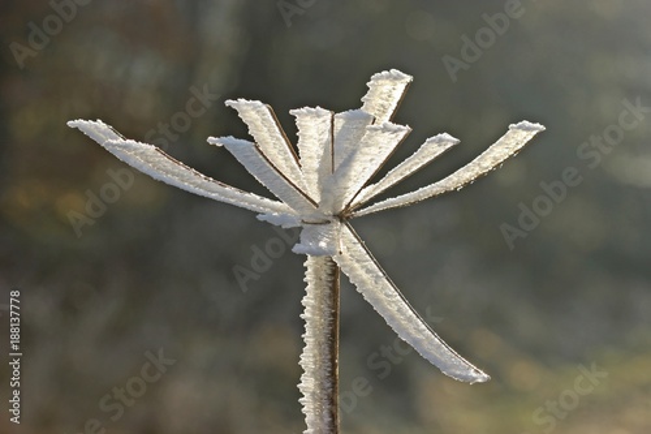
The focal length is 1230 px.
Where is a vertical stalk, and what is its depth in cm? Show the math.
Position in the image: (320, 347)
Edges: (319, 433), (322, 257)
Size in pixels = √((322 − 319)² + (433 − 257)²) = 176 px
True size ≈ 2.3 cm
Depth = focal length × true size / size in pixels = 1230 × 2.3 / 176 = 16.1 cm
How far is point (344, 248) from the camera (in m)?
0.160
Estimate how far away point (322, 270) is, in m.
0.160
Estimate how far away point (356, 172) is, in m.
0.156
